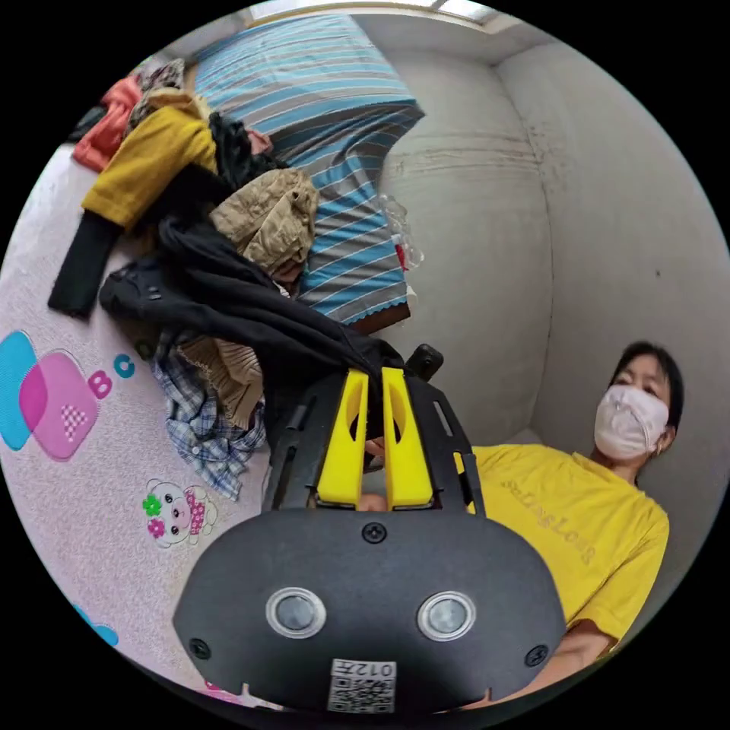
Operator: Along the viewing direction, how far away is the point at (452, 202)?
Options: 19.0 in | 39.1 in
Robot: 39.1 in
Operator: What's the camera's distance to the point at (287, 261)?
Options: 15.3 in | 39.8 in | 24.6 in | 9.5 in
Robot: 24.6 in
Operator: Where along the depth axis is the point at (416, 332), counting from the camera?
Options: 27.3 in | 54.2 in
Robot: 54.2 in
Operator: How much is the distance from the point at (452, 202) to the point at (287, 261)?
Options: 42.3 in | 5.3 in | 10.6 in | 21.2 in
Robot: 42.3 in
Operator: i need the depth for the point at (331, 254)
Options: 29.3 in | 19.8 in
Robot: 29.3 in
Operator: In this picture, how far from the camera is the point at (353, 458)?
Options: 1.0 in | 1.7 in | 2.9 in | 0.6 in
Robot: 2.9 in
